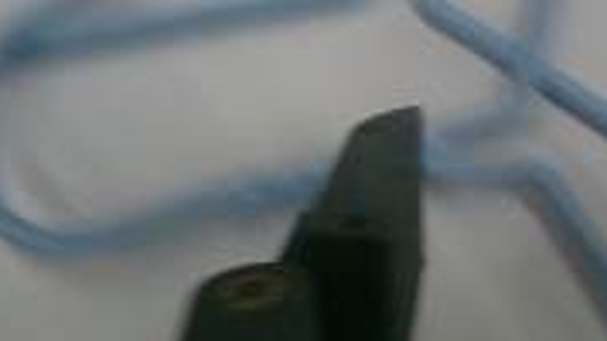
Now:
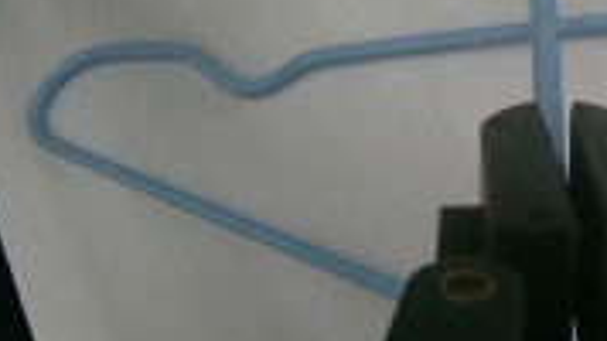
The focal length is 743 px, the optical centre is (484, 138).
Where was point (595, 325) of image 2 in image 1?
on the gripper
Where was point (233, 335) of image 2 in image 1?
out of view
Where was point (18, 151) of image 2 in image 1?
out of view
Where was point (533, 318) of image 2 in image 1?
on the gripper
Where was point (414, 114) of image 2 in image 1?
out of view
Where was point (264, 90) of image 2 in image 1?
out of view
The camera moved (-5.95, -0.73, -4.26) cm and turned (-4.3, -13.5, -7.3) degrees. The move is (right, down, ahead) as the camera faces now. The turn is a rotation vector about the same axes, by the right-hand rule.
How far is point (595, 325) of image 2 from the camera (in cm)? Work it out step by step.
Match in image 1: it moves with the camera, so can't triangulate
Estimated depth: about 8.3 cm
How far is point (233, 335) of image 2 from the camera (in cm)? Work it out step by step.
Match in image 1: out of view, so can't triangulate
Estimated depth: about 19.9 cm
